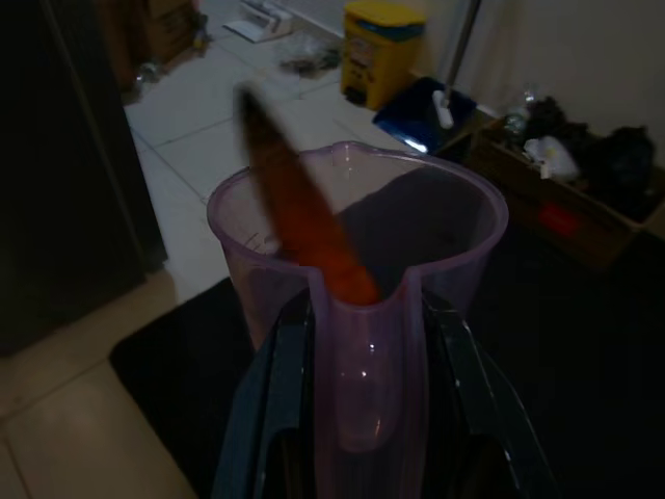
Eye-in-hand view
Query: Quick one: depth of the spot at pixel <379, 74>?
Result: 126.4 cm
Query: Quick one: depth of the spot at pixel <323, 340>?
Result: 8.6 cm
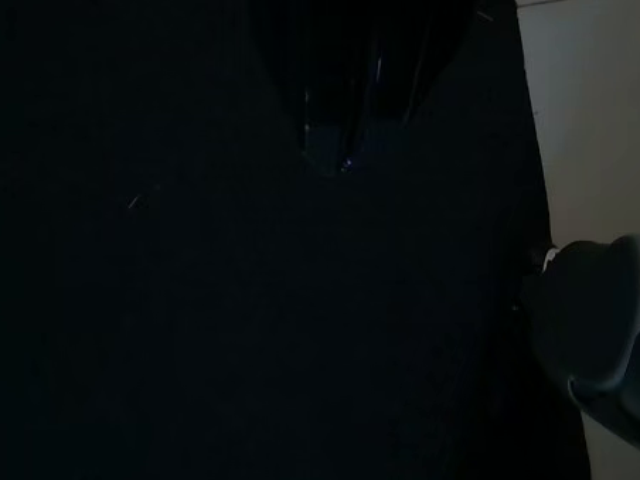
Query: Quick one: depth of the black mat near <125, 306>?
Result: 56.5 cm
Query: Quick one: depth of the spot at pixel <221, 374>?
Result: 53.5 cm
